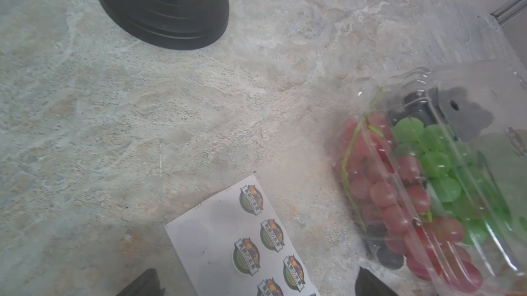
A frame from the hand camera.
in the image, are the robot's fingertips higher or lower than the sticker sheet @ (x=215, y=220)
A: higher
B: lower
B
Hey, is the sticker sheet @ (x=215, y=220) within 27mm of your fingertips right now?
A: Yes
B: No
B
